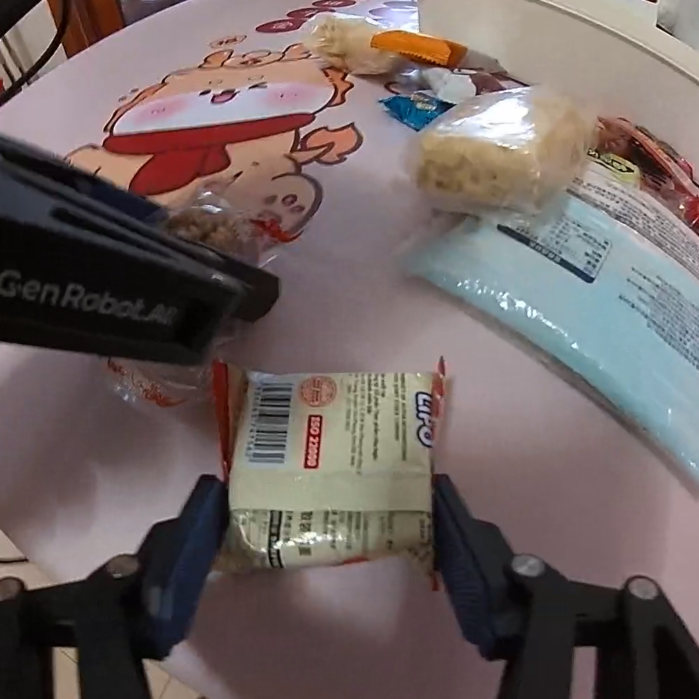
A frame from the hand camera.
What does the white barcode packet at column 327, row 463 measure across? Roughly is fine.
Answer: 6 cm
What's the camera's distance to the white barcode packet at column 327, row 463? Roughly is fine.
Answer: 11 cm
